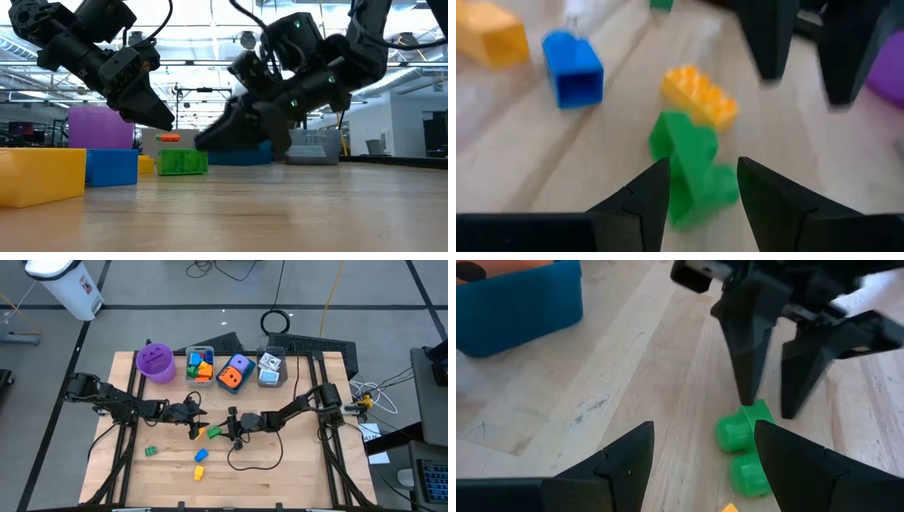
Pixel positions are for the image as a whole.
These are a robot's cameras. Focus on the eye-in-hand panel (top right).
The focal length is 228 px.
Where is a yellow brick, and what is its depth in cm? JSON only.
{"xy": [698, 95], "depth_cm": 17.9}
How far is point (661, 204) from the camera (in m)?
0.082
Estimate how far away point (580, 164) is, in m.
0.136
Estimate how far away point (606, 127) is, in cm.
16.0
